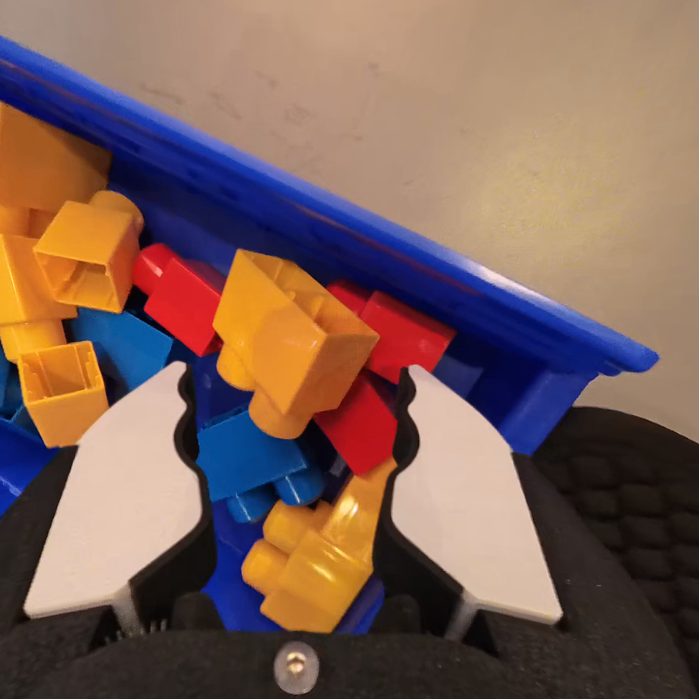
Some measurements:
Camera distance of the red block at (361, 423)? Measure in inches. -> Around 7.0 in.
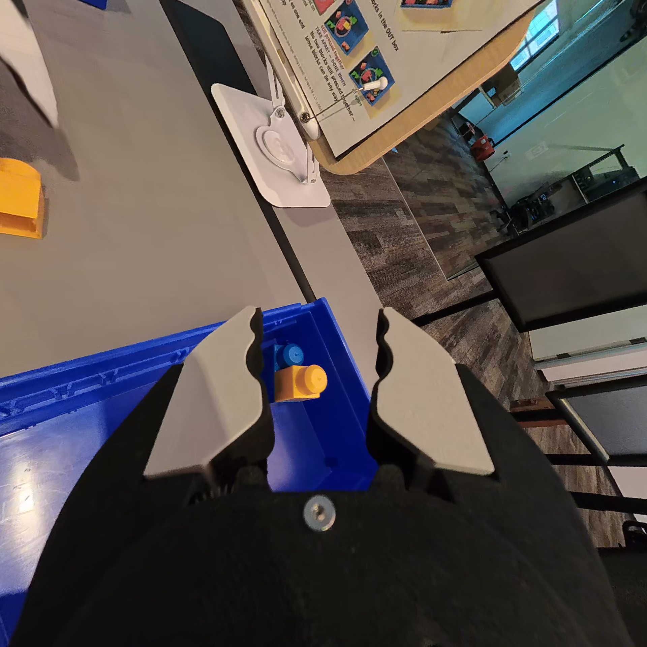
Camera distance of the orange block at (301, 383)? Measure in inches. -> Around 10.0 in.
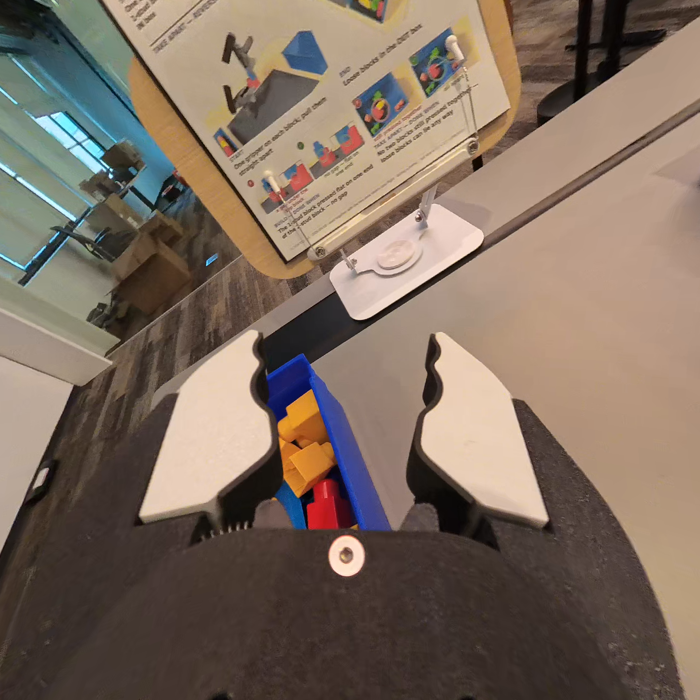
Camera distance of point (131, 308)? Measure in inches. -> Around 135.3 in.
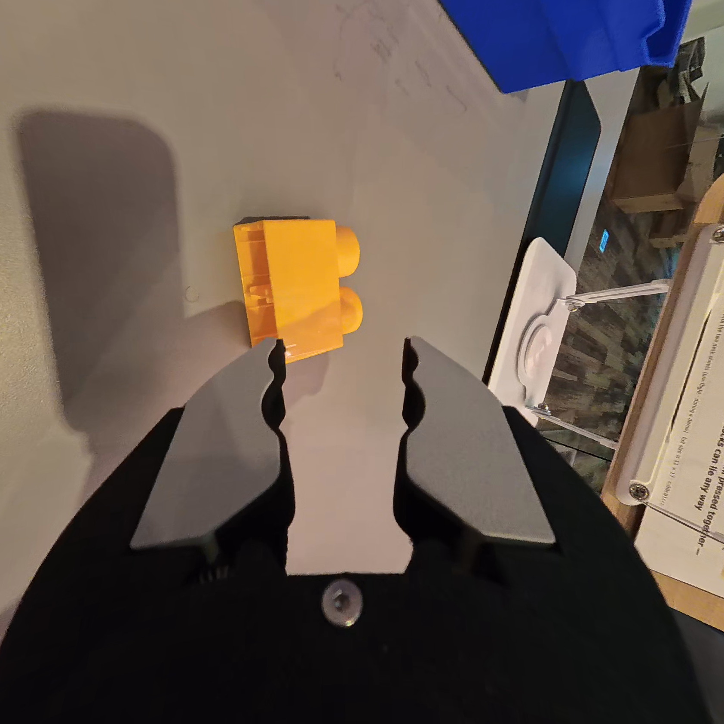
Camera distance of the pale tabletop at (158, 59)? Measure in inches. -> Around 5.1 in.
